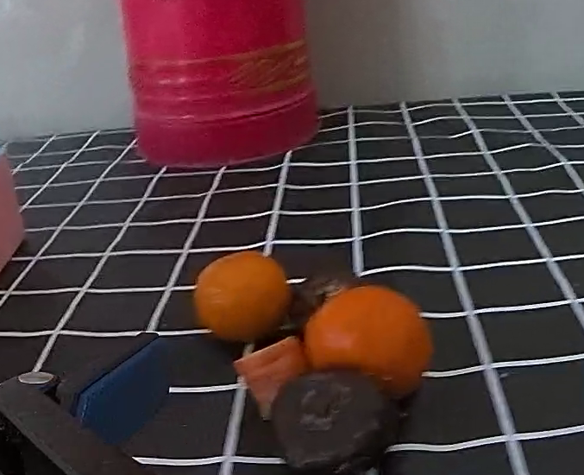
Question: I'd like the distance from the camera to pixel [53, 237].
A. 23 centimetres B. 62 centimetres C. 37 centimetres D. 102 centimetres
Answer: C

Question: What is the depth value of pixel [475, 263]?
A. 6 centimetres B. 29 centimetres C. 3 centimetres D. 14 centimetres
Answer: B

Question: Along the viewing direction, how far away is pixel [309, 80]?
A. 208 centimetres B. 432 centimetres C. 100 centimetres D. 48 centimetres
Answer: D

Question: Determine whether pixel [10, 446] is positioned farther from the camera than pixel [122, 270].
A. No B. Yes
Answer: A

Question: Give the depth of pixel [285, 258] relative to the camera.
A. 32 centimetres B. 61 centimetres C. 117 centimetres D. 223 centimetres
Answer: A

